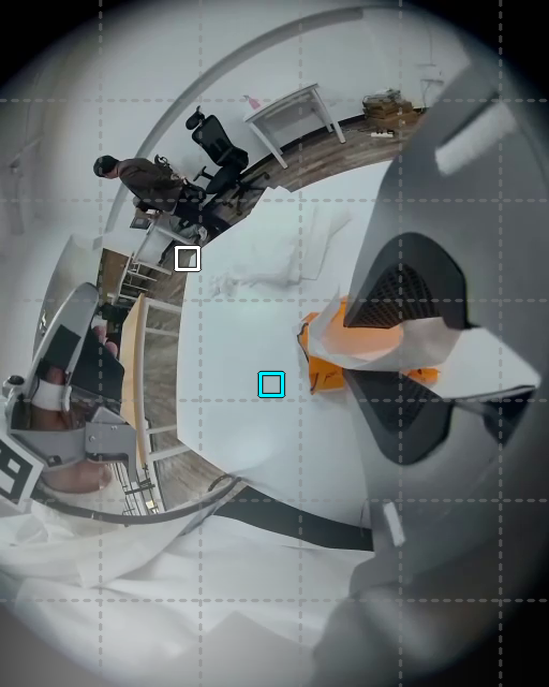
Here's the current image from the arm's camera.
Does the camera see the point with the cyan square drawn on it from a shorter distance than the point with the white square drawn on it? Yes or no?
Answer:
Yes
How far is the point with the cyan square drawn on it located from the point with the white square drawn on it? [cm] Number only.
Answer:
253.5
